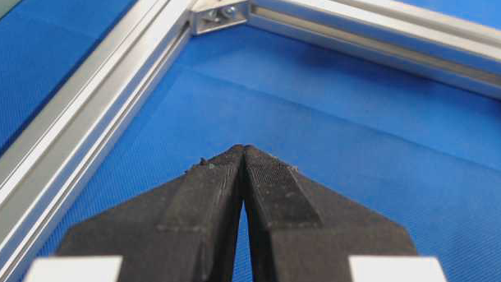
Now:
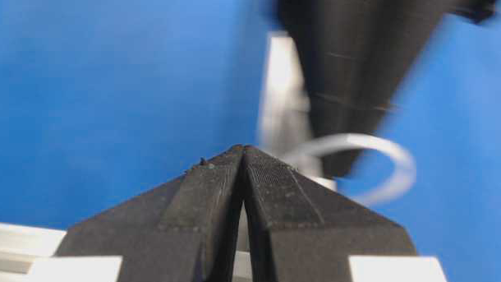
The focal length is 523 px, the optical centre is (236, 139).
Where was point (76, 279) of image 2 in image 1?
on the gripper
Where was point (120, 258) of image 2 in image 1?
on the gripper
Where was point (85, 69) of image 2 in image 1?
out of view
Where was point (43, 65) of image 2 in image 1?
out of view
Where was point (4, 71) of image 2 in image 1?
out of view
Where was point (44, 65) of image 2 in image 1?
out of view
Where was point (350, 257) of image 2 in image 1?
on the gripper
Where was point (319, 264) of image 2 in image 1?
on the gripper
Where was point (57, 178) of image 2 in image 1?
out of view
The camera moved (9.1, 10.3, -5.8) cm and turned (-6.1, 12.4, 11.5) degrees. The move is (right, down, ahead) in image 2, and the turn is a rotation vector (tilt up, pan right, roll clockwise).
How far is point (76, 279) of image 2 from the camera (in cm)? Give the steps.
Same point in image 1: it moves with the camera, so can't triangulate
Depth: about 6.6 cm
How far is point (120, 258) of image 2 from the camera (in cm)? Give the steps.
Same point in image 1: it moves with the camera, so can't triangulate
Depth: about 6.9 cm
